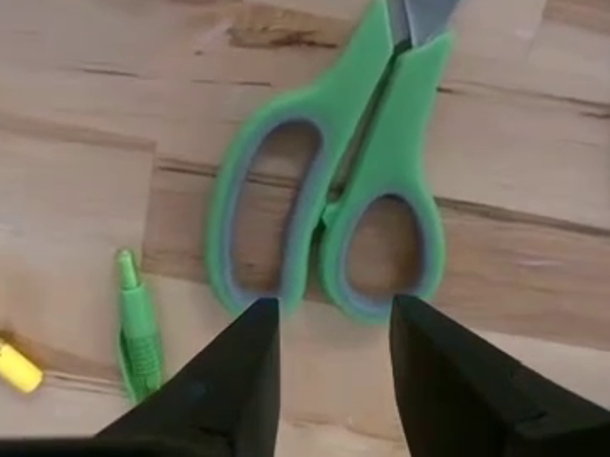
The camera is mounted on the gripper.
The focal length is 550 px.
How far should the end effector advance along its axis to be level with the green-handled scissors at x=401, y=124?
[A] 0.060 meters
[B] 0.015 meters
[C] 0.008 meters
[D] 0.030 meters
[A] 0.060 meters
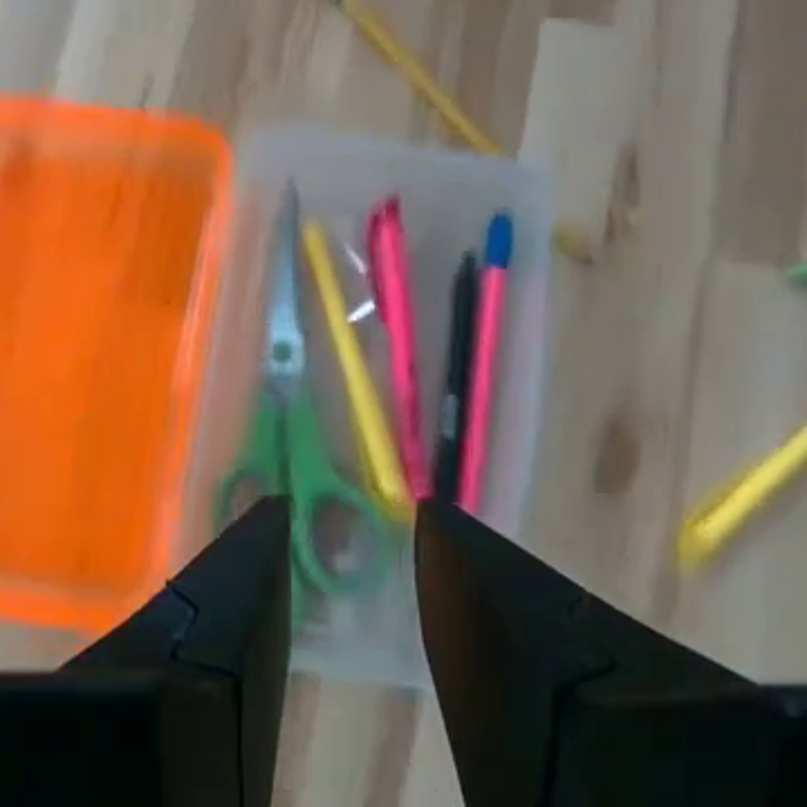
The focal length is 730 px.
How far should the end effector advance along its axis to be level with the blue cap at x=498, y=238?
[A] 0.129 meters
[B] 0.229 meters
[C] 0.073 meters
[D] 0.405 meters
[B] 0.229 meters
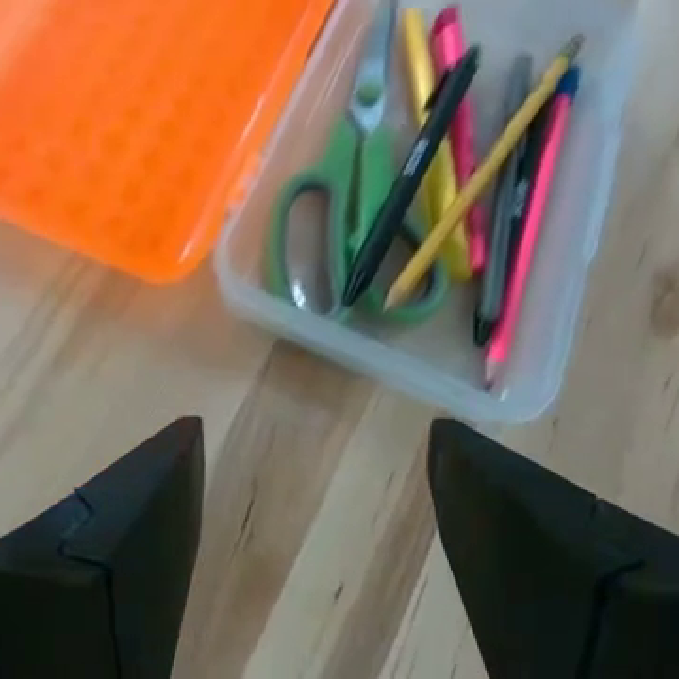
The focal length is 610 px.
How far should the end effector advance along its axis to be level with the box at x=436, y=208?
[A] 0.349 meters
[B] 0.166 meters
[B] 0.166 meters
